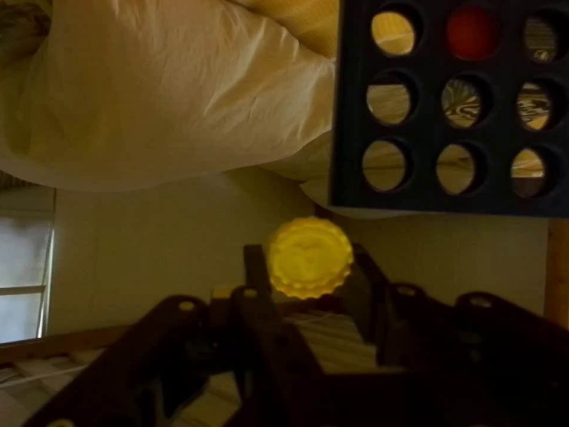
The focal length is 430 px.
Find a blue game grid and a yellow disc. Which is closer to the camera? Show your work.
Blue game grid: pixel (496, 136), depth: about 20.4 cm
Yellow disc: pixel (309, 257), depth: about 15.3 cm
Compare the depths: 15.3 < 20.4
Answer: yellow disc
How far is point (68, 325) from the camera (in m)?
1.280
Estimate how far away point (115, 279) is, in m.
1.389
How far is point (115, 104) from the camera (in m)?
0.447
